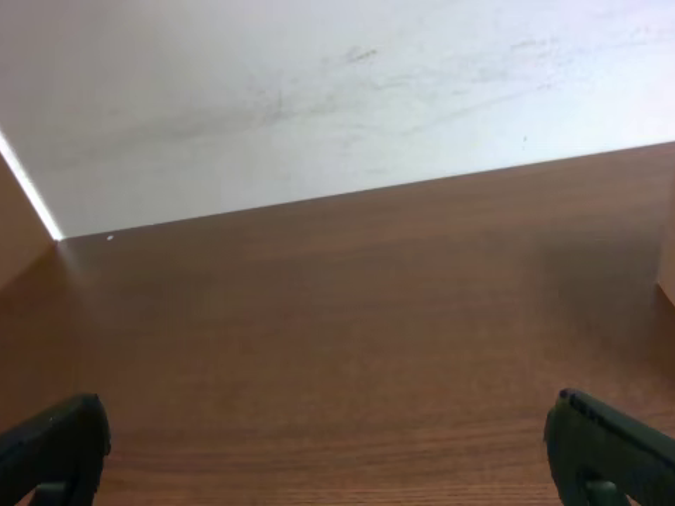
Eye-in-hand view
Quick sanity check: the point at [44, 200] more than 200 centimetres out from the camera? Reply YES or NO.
NO
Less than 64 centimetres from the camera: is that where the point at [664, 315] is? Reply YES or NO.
YES
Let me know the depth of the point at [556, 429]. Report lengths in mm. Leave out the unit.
93
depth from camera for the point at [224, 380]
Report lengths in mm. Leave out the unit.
358
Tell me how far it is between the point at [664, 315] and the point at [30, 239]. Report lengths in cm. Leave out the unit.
76.6
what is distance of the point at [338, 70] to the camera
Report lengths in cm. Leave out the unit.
54.6
